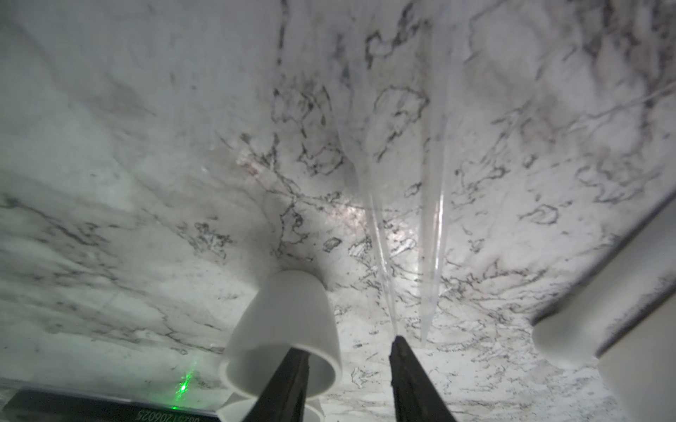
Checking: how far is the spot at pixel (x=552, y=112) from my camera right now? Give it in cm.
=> 7.6 centimeters
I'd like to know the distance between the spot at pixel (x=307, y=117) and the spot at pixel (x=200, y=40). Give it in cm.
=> 3.2 centimeters
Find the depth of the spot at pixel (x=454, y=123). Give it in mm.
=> 77 millimeters
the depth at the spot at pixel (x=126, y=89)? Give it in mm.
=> 69 millimeters
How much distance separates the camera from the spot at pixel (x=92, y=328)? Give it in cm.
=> 12.9 centimeters
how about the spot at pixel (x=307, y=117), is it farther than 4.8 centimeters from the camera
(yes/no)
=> yes
